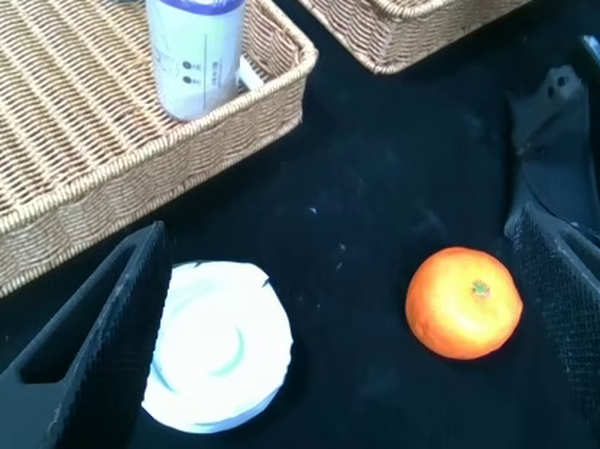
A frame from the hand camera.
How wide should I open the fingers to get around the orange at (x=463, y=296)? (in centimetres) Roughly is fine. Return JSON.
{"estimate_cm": 7}
